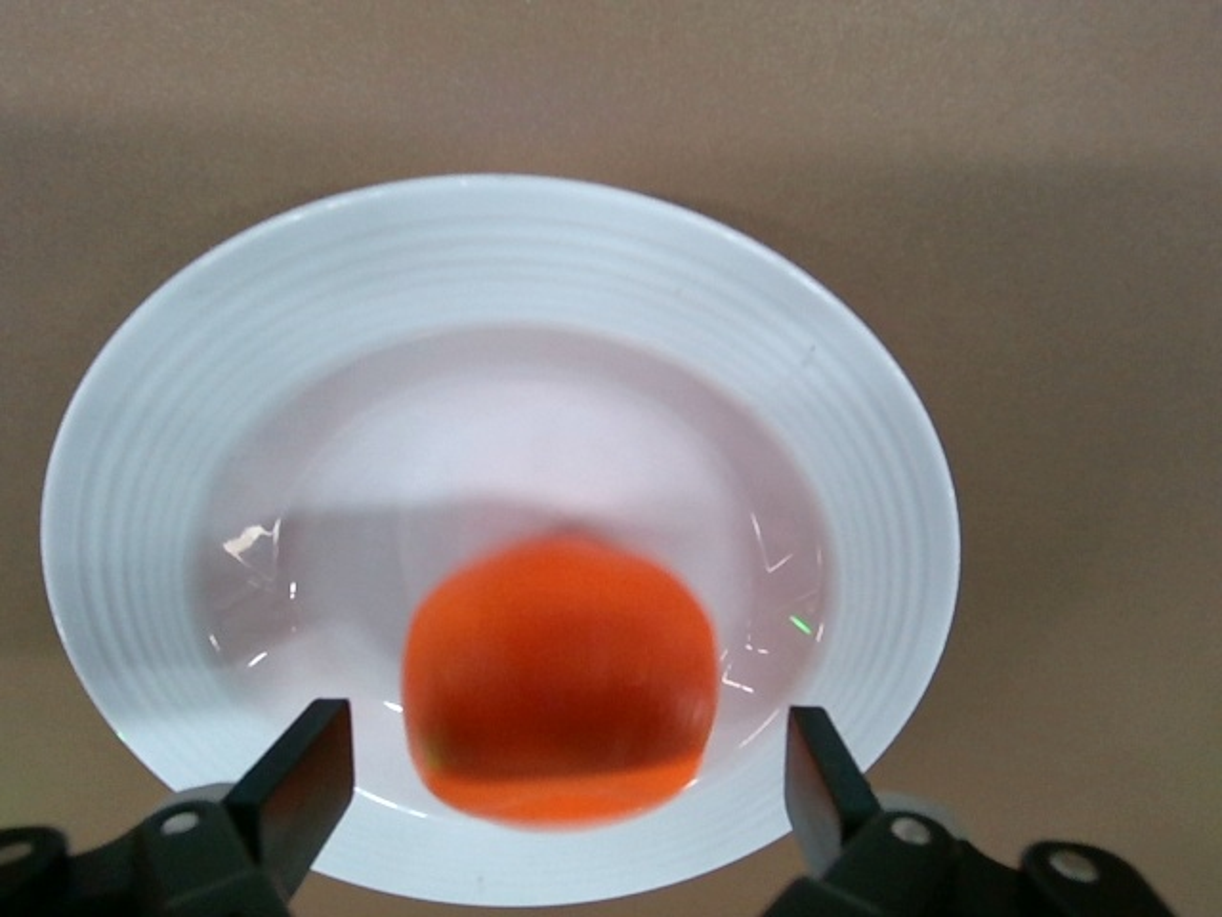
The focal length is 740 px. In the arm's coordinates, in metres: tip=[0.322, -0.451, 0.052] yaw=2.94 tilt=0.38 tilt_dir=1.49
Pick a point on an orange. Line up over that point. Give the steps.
Orange: pixel (562, 679)
Where the gripper would land: (570, 743)
Offset right in the image ≈ -0.001 m
Offset up in the image ≈ 0.011 m
Image right, in the arm's axes = (cos(yaw), sin(yaw)) = (cos(2.94), sin(2.94)) = (-0.980, 0.200)
Image up, in the arm's axes = (-sin(yaw), cos(yaw)) = (-0.200, -0.980)
Move = offset right · image right + offset up · image up = -0.001 · (-0.980, 0.200) + 0.011 · (-0.200, -0.980) = (-0.001, -0.011) m
Goal = tip + move = (0.322, -0.451) + (-0.001, -0.011) = (0.321, -0.462) m
Distance to move = √((-0.001)² + (-0.011)²) = 0.011 m
Already lined up (within 0.02 m)? 0.011 < 0.02, so yes
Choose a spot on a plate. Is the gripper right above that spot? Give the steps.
Plate: pixel (497, 249)
Where the gripper would land: (570, 743)
Offset right in the image ≈ -0.010 m
Offset up in the image ≈ 0.102 m
Image right, in the arm's axes = (cos(yaw), sin(yaw)) = (cos(2.94), sin(2.94)) = (-0.980, 0.200)
Image up, in the arm's axes = (-sin(yaw), cos(yaw)) = (-0.200, -0.980)
Move = offset right · image right + offset up · image up = -0.010 · (-0.980, 0.200) + 0.102 · (-0.200, -0.980) = (-0.011, -0.102) m
Goal = tip + move = (0.322, -0.451) + (-0.011, -0.102) = (0.311, -0.553) m
Distance to move = √((-0.011)² + (-0.102)²) = 0.103 m
Lined up (within 0.02 m)? 0.103 ≥ 0.02, so no
